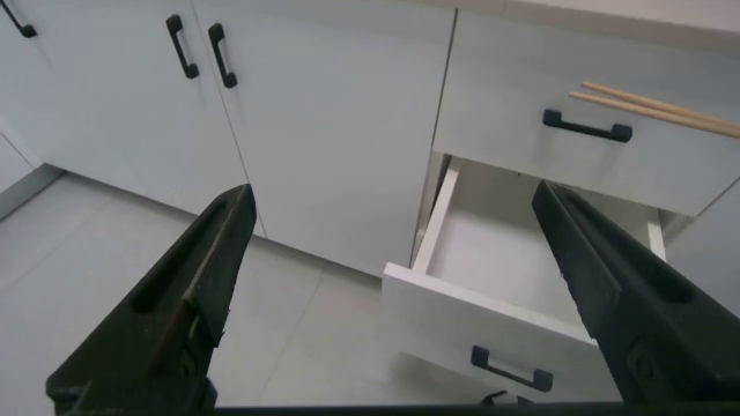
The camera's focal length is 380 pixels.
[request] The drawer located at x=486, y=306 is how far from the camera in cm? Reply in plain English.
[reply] That's 43.6 centimeters.
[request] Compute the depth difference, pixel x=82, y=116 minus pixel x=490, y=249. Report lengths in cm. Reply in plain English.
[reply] It's 21.7 centimeters deeper.
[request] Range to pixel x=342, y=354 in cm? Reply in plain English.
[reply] It's roughly 93.5 centimeters from the lens.
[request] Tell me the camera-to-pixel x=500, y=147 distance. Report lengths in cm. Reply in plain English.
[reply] It's roughly 55.9 centimeters from the lens.
